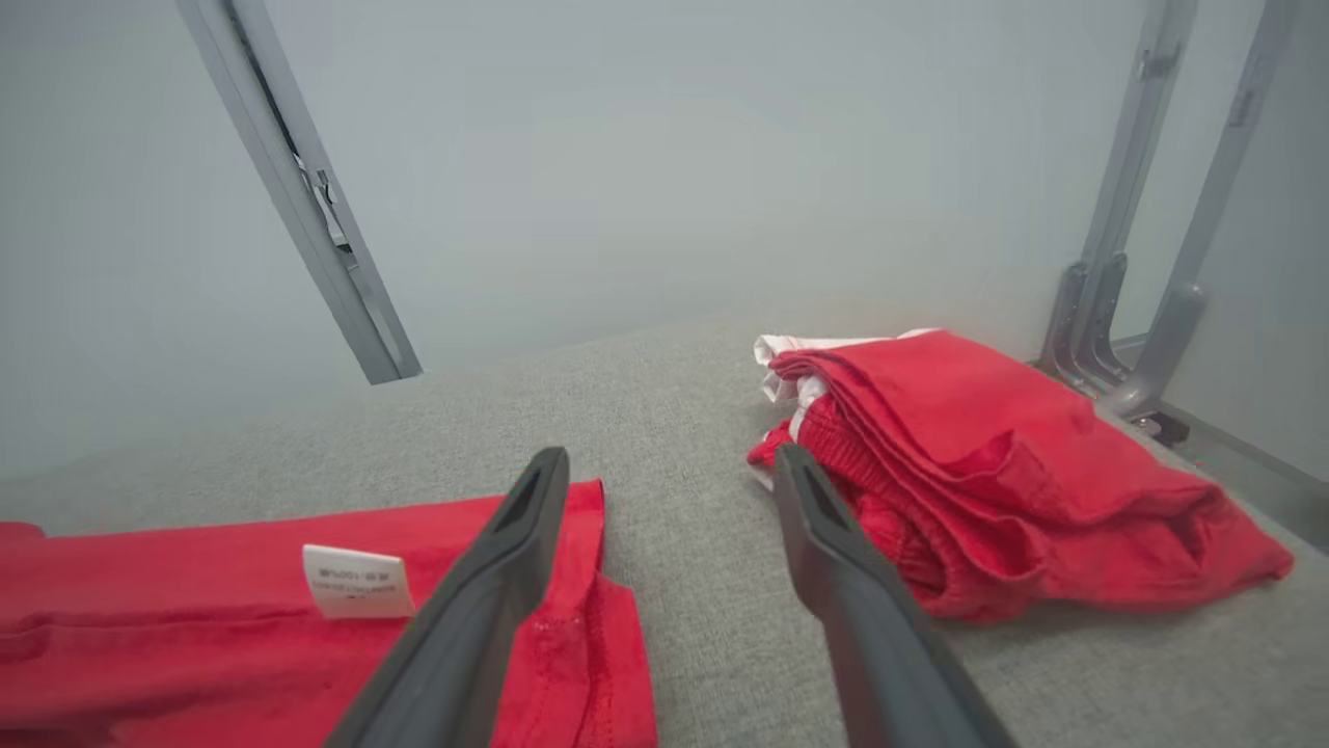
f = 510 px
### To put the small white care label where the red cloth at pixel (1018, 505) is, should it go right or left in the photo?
Right

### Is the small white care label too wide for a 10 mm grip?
Yep

